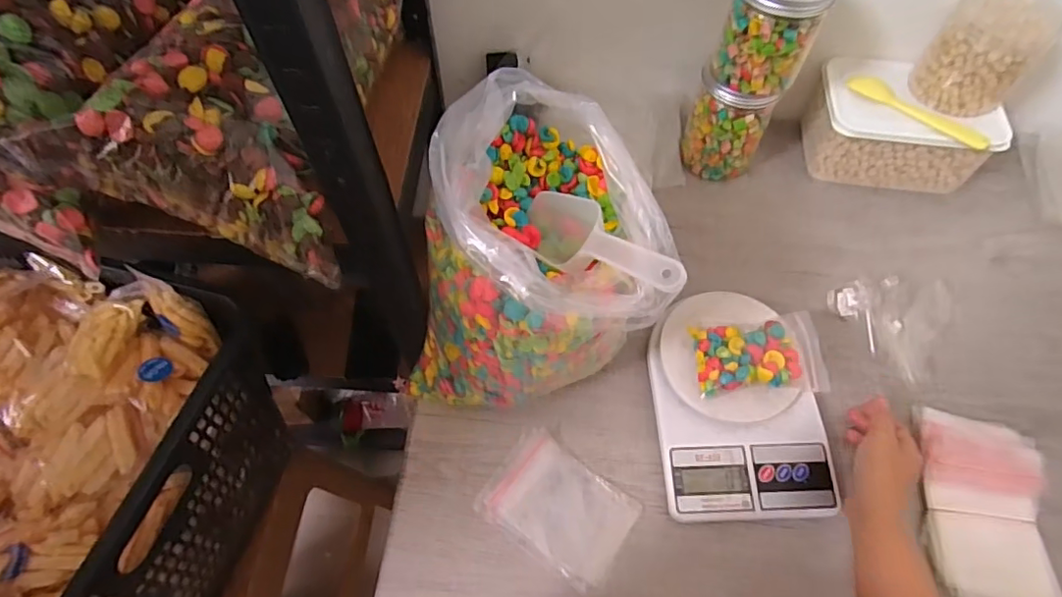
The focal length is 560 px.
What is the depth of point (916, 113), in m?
0.595
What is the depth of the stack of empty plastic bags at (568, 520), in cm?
49.6
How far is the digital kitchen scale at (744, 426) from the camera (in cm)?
52.5
